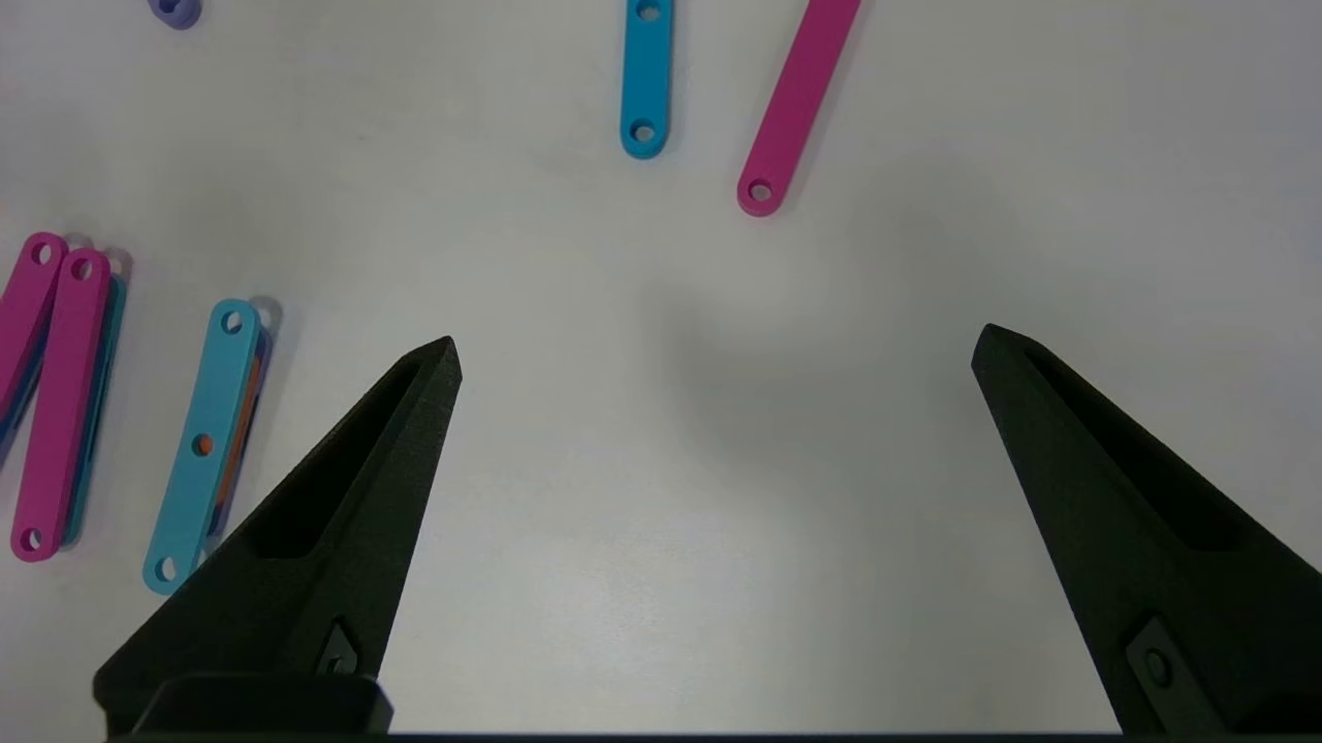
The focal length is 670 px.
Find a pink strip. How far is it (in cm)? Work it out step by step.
Position in the image: (85, 269)
Edge pixels: (33, 561), (90, 249)
Size in the image = sqrt((90 - 33)**2 + (561 - 249)**2) = 317 px
Actual size ~ 12.8 cm
Depth = focal length * actual size / size in the image = 670 * 12.8 / 317 = 27.1 cm
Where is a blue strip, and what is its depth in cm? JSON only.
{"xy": [640, 32], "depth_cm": 26.3}
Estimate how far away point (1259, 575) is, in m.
0.073
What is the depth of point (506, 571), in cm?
25.5
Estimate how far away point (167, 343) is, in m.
0.282
